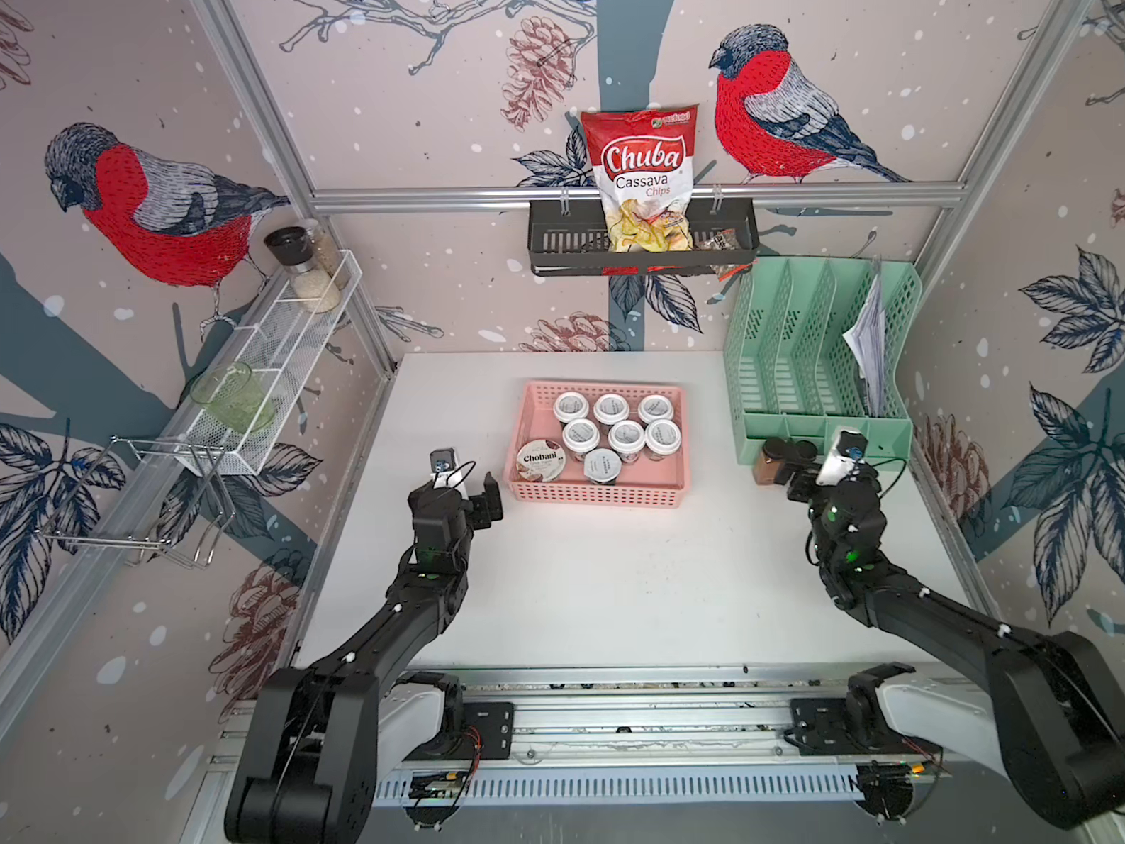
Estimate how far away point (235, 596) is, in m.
0.788
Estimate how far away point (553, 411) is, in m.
1.048
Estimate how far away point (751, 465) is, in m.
1.059
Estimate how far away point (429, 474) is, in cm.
74.9
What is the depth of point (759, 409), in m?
1.144
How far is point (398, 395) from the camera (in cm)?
120.1
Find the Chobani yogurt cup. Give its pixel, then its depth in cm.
(541, 460), 99.3 cm
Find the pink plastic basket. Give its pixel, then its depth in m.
(579, 442), 0.997 m
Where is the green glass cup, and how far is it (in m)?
(231, 390), 0.703 m
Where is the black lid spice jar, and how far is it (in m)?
(293, 245), 0.796 m
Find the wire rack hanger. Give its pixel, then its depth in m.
(171, 499), 0.685 m
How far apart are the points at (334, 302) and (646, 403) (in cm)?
59.7
